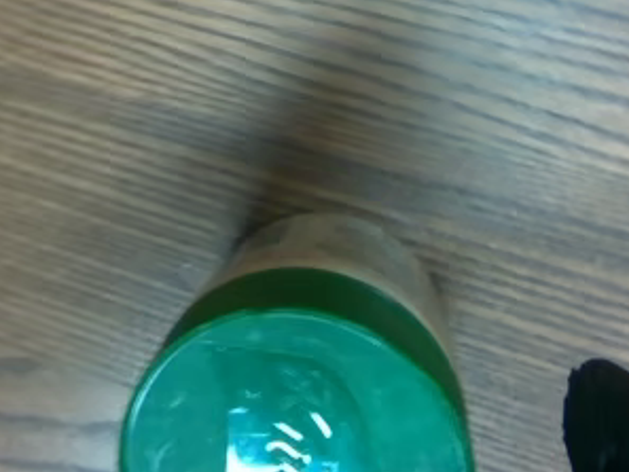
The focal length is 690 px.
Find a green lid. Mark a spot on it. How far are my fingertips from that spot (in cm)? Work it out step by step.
Where the fingertips would meet: pixel (238, 391), depth ≈ 9.5 cm
Green lid: pixel (295, 428), depth ≈ 11.5 cm
Ahead = object depth − fingertip depth = 11.5 − 9.5 = 2.0 cm
Right of the fingertips ≈ 1.0 cm
Down from the fingertips ≈ 1.4 cm
Straight-line distance = √(ahead² + right² + down²) = √(2.0² + 1.0² + 1.4²) = 2.6 cm
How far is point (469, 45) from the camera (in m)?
0.192
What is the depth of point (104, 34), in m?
0.212
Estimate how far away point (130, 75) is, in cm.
21.2
